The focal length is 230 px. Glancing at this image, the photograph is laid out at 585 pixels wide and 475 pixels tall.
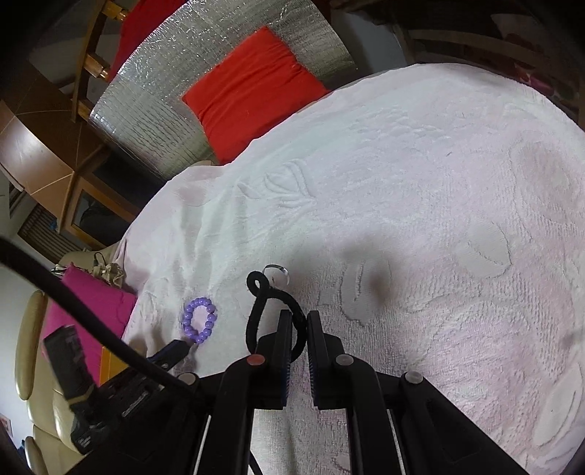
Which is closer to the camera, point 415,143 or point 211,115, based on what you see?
point 415,143

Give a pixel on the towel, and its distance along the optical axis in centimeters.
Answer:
[439,183], 15.7 centimeters

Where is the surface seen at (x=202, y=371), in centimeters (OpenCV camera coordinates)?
(-10.4, 12.6, 21.1)

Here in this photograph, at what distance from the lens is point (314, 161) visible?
274 mm

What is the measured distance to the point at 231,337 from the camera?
207mm

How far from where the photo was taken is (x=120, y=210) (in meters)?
0.721

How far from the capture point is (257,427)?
5.66 inches

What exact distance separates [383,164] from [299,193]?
101 millimetres

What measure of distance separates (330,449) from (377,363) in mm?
70

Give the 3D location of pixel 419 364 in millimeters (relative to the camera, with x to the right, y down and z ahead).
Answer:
(75, 65, 110)

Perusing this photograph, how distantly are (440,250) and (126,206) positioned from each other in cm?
103.4

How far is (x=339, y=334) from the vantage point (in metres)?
0.150

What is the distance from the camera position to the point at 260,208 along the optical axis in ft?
0.957

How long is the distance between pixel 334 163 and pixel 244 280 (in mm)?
169

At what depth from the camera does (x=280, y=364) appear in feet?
0.258

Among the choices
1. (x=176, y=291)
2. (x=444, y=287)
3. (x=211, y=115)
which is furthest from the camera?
(x=211, y=115)

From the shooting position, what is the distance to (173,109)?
64.0 centimetres

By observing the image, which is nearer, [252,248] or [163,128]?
[252,248]
